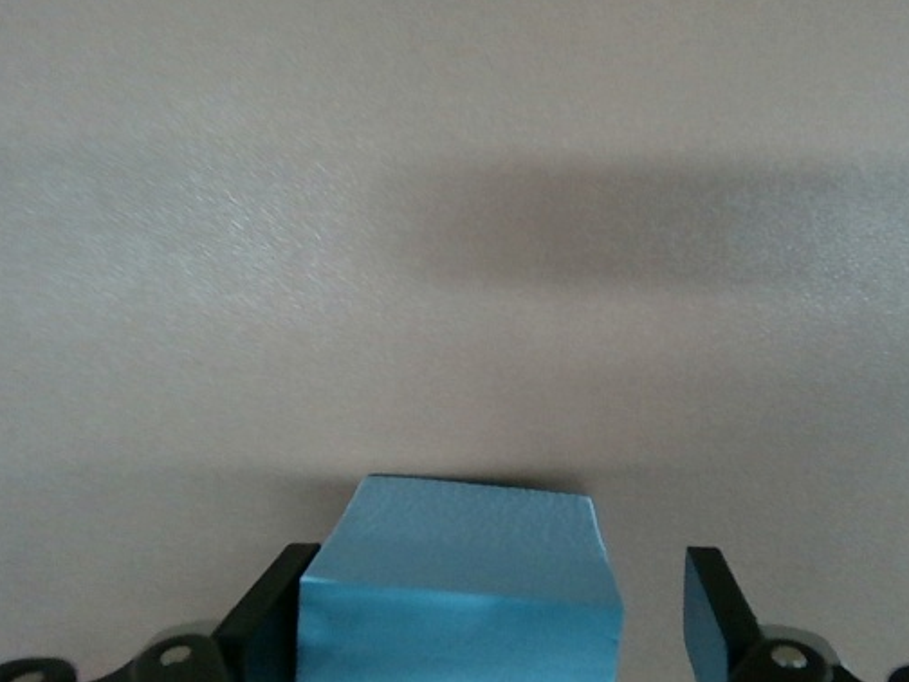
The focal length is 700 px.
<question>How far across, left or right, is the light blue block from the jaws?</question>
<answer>5 millimeters left</answer>
